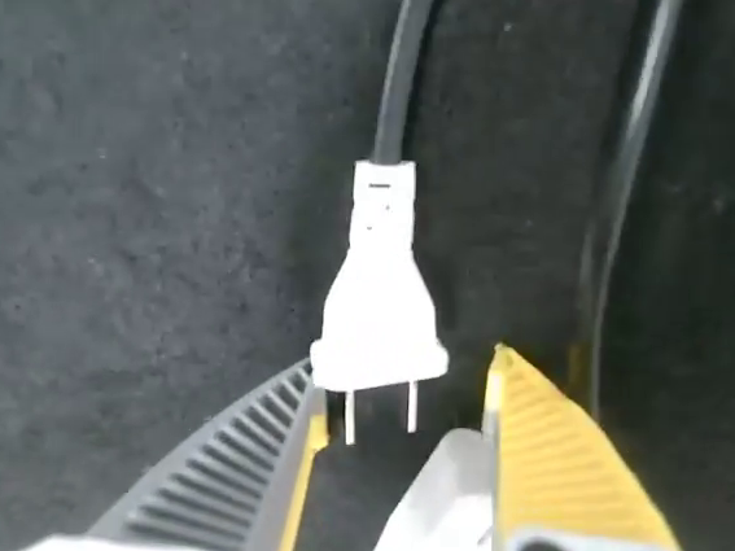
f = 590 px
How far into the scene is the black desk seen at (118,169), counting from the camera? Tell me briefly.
The depth is 9.6 centimeters.
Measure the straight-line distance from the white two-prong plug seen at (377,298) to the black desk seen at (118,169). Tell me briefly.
About 4.7 centimeters, straight-line.
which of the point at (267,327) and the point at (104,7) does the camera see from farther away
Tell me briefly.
The point at (267,327).
